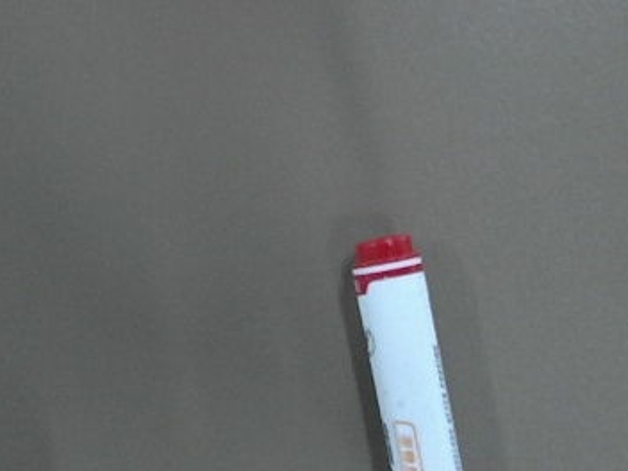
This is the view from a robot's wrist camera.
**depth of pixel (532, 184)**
Around 18.3 centimeters.

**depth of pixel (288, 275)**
Around 18.3 centimeters.

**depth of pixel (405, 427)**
Around 16.8 centimeters.

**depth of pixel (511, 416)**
Around 18.2 centimeters.

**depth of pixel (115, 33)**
Around 18.3 centimeters.

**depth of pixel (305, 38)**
Around 18.3 centimeters.

